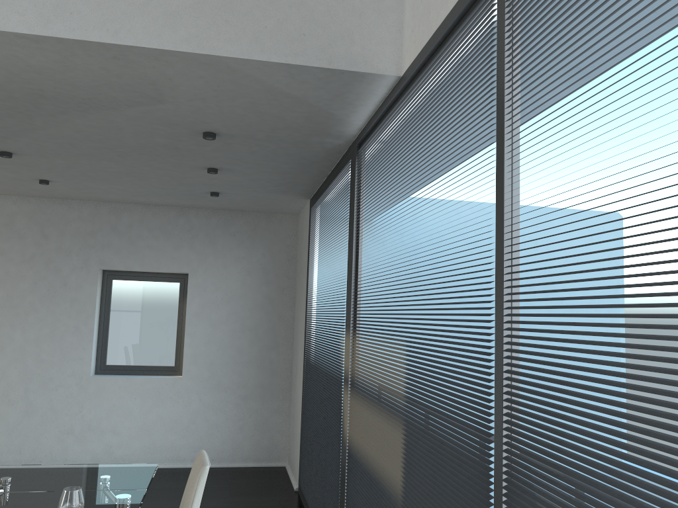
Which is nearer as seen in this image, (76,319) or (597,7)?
(597,7)

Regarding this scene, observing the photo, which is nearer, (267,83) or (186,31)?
(186,31)

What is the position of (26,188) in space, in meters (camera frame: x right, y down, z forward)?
(-2.98, -0.62, 5.60)

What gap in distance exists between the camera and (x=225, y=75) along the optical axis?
9.05 feet

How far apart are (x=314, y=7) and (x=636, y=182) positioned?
196 cm

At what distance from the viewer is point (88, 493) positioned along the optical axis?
2.72 m

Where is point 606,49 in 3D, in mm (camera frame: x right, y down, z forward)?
(550, -419, 1206)

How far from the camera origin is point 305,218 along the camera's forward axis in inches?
232

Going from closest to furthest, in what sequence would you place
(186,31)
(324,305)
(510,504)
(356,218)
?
(510,504)
(186,31)
(356,218)
(324,305)

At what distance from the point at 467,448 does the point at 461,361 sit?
261 millimetres

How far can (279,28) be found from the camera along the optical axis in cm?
261

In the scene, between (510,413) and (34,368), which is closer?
(510,413)

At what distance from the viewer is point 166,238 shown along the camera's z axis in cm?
622

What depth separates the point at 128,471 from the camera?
3109 mm

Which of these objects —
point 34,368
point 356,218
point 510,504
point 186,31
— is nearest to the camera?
point 510,504

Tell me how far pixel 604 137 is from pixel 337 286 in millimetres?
2853

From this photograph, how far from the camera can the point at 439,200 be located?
7.20 feet

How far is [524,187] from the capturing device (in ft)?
4.97

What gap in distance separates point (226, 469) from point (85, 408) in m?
1.55

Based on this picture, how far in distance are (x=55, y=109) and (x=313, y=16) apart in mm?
1650

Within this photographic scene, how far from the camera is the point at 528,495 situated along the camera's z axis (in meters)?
1.40

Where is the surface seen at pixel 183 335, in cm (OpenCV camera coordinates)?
(-169, 88, 635)

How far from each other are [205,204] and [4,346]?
7.93 ft
